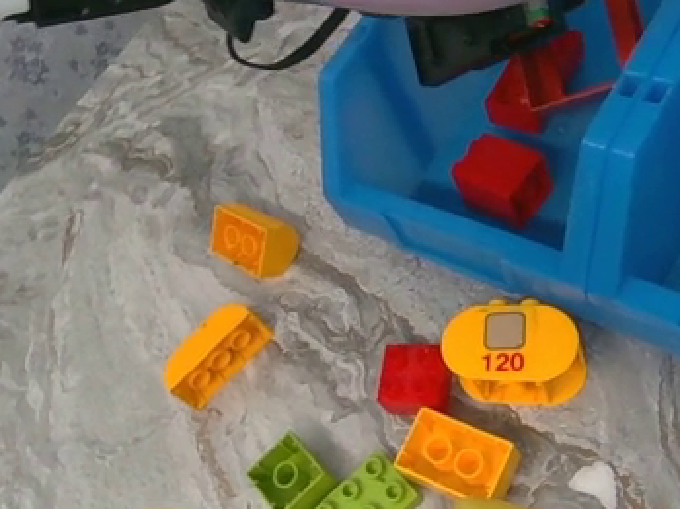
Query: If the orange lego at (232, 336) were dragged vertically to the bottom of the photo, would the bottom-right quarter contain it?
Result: no
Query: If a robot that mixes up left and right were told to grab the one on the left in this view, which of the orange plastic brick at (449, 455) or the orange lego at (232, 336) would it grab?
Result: the orange plastic brick
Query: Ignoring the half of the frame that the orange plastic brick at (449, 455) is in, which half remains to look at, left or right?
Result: left
